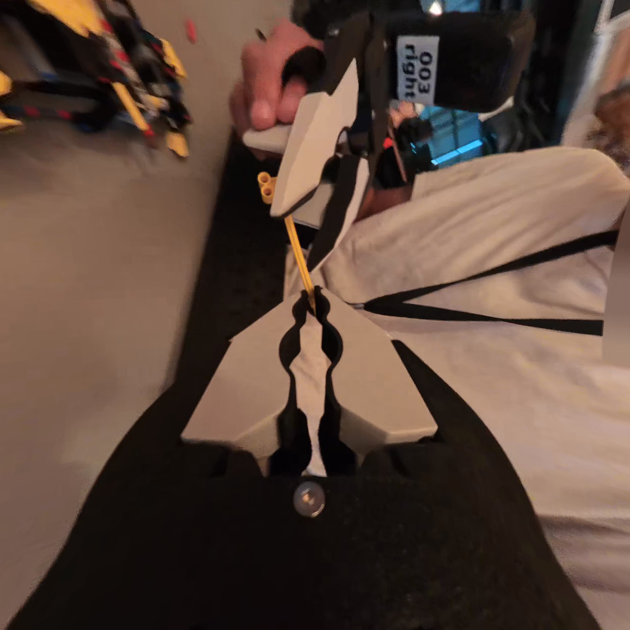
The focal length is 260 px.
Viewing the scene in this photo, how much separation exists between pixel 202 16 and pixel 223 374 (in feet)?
1.491

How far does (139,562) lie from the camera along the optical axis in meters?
0.042

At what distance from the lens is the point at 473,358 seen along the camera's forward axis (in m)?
0.258

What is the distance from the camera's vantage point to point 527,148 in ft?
14.190

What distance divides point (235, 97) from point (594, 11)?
4.542 meters

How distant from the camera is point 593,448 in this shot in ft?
0.664

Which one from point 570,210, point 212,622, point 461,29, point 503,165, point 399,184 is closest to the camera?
point 212,622

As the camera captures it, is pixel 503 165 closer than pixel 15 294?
No

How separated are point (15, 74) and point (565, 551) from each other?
0.450 m

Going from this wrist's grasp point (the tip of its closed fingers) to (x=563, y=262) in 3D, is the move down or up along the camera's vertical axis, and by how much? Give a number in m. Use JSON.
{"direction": "up", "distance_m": 0.038}

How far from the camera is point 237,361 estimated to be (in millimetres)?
86

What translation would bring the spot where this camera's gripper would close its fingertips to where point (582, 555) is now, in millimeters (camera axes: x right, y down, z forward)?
(196, 190, 41)

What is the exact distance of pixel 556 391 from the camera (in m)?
0.221

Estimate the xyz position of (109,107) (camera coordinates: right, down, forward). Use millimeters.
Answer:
(-128, -130, 165)

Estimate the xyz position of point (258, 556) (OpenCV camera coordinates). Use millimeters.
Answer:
(-9, 39, 43)

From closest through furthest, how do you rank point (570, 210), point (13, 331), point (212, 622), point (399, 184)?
point (212, 622) < point (13, 331) < point (570, 210) < point (399, 184)

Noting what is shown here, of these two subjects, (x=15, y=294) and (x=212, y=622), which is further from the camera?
(x=15, y=294)

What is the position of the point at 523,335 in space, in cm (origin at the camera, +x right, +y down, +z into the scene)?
(19.3, 1.9, 24.5)

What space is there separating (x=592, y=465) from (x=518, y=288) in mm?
156

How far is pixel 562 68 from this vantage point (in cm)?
321.0

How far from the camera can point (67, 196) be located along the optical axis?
0.157 m

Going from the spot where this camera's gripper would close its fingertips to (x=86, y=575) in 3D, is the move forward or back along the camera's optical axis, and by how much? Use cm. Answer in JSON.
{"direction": "back", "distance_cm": 11.0}

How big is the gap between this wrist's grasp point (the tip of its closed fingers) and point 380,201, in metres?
0.299

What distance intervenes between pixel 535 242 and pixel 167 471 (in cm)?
36.4

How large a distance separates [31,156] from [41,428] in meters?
0.146

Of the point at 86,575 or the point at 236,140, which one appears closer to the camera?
the point at 86,575

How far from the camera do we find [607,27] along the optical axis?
250.1 cm
